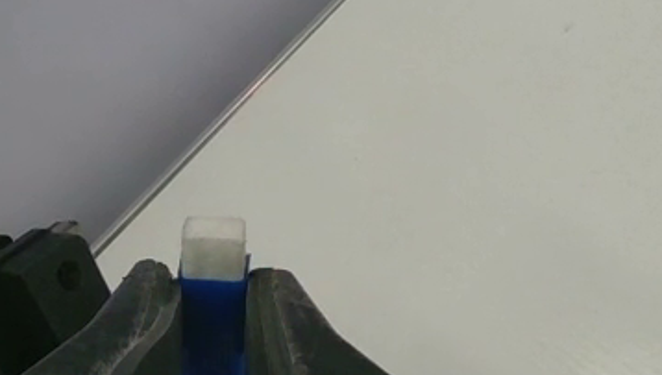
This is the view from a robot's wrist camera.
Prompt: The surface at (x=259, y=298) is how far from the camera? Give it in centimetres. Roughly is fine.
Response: 12 cm.

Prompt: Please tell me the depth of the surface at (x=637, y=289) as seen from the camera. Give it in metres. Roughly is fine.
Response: 0.44 m.

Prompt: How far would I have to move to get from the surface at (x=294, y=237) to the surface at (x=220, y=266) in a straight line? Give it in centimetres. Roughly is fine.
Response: 43 cm.

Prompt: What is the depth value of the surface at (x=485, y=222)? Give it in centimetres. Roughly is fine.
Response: 50 cm.

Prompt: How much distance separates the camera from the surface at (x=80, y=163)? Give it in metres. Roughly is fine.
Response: 0.69 m.

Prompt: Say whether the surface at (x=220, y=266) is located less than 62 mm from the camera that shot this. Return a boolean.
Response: False

